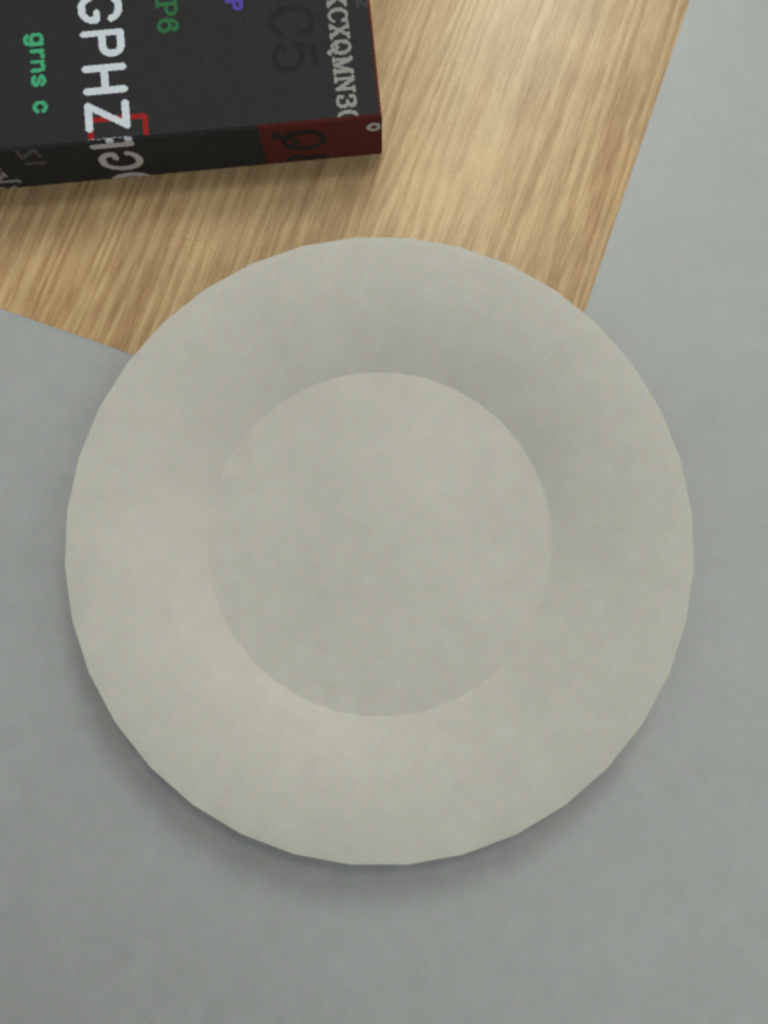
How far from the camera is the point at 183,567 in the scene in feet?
0.850

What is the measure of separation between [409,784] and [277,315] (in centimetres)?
16.3

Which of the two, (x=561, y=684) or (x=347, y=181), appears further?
(x=347, y=181)

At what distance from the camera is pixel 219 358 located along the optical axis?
262 mm

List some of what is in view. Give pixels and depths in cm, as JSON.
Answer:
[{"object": "plate", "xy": [379, 551], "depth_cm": 26.3}]

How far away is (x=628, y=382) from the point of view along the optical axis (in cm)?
25.8

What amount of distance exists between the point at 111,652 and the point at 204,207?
16.1 centimetres

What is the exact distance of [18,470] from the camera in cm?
27.0

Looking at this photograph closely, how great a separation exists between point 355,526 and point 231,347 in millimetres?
75

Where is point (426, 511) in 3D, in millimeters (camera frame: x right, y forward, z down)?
(15, 264, 0)

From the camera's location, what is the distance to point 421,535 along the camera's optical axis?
26.3 cm

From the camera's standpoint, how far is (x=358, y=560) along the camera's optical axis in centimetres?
26.2

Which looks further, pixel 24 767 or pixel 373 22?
pixel 373 22

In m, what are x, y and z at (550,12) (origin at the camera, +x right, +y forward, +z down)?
(0.062, 0.287, -0.187)

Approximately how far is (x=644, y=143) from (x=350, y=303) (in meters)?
0.127

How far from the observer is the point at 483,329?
10.37 inches

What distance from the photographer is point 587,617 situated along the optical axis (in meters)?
0.255
